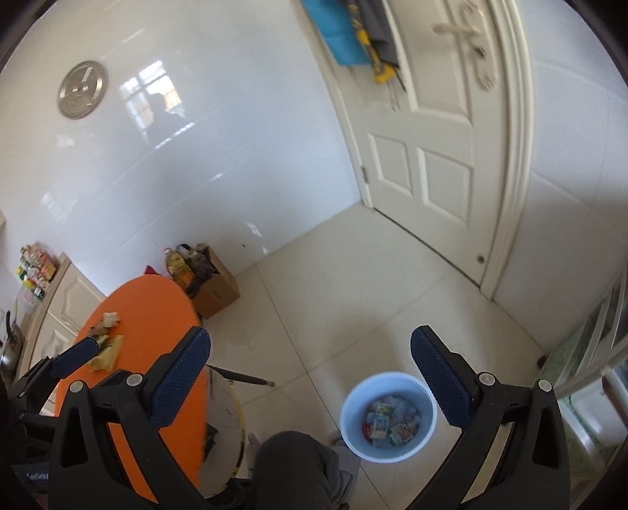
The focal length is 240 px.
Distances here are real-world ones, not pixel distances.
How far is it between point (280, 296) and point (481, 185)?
1025mm

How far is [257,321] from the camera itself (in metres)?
1.17

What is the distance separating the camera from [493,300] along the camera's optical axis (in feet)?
2.61

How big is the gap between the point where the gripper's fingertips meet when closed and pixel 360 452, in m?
0.55

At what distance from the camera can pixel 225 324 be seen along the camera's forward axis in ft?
4.01

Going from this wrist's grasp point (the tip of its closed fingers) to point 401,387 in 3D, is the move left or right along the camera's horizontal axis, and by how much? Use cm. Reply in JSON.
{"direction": "right", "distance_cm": 27.9}

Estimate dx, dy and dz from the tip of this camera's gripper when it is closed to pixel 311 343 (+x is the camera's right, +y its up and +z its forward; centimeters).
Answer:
(1.7, -32.3, 86.1)

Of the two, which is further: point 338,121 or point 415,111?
point 338,121

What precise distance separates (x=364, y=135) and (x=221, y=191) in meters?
0.77

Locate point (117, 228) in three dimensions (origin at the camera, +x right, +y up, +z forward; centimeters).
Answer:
(-98.8, 15.9, 97.0)

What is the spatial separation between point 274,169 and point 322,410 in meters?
1.14

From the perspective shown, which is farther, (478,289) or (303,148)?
(303,148)

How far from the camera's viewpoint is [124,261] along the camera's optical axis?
1.07 meters

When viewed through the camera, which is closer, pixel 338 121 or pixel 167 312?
pixel 167 312

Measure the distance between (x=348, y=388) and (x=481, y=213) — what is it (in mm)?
795

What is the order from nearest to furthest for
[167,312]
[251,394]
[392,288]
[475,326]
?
1. [167,312]
2. [475,326]
3. [251,394]
4. [392,288]

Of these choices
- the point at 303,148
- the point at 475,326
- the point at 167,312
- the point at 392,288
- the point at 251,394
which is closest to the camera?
the point at 167,312

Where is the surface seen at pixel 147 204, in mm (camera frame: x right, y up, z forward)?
(-796, 273, 994)

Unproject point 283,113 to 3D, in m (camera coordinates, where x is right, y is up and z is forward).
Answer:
(-0.119, 0.719, 1.043)

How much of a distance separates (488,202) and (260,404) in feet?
3.75

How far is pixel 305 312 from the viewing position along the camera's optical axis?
3.645 feet

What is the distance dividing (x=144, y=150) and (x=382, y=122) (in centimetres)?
107.5

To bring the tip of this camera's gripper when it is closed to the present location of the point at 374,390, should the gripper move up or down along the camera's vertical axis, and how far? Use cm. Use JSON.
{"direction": "down", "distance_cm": 34.6}

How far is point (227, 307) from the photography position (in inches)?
51.17

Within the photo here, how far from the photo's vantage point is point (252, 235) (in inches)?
53.66

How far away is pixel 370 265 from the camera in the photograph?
116.2 centimetres

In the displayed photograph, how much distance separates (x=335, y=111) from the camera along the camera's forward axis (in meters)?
1.12
